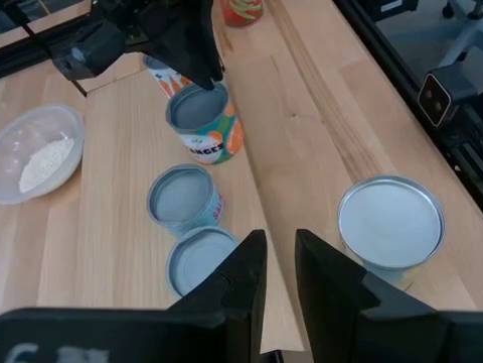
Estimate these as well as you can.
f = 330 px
Should the TCP slide left or right to align with the can near (x=183, y=197)? Tell me briefly.
Easy: left.
How much distance separates the camera from the can near (x=183, y=197)? Tell me briefly.
Around 30.2 centimeters.
